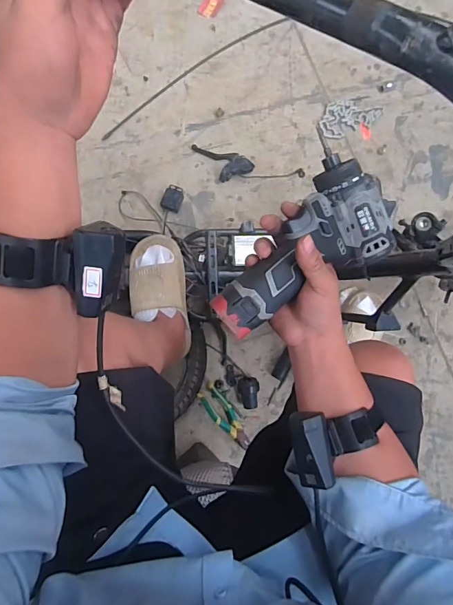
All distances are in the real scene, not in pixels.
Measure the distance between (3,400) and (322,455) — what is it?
28.1 centimetres

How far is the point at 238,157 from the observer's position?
3.280 ft

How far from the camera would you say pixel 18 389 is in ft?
0.95

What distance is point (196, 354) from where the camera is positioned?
3.048ft

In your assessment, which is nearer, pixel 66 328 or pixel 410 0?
pixel 66 328

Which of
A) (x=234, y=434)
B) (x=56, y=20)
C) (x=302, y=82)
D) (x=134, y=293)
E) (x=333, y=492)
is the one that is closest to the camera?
(x=56, y=20)

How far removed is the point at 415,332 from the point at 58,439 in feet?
3.09

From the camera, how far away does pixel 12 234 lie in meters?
0.27

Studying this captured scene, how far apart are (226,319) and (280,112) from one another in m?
0.84

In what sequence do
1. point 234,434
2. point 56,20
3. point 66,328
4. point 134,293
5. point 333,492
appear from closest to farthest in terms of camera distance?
1. point 56,20
2. point 66,328
3. point 333,492
4. point 134,293
5. point 234,434

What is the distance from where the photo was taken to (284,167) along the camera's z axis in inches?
40.72

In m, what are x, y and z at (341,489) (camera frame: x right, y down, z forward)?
(0.110, 0.178, 0.387)

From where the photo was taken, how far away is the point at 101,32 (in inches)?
10.56

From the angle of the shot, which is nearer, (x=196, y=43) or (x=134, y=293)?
(x=134, y=293)

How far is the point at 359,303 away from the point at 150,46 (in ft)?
2.82

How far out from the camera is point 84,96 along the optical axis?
272 mm

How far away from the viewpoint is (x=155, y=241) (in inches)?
32.65

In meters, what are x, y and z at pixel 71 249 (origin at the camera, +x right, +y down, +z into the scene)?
(-0.113, -0.039, 0.284)

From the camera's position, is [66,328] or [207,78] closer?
[66,328]

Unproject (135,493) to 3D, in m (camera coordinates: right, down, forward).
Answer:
(-0.096, 0.200, 0.422)

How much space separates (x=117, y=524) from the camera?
0.41m

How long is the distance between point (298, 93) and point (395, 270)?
63.0 cm

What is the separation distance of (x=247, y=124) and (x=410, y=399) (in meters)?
0.81
